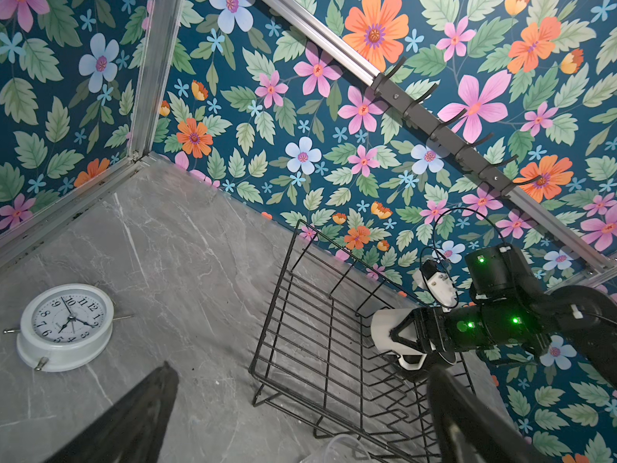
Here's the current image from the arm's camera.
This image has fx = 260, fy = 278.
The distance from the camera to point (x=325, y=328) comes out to 554 millimetres.
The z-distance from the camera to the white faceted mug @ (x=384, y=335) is 515 millimetres.
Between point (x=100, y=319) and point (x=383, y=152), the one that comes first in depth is point (x=100, y=319).
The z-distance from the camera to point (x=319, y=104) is 573 millimetres.
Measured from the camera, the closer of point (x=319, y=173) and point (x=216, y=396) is point (x=216, y=396).
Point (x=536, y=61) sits 502 millimetres from the camera.
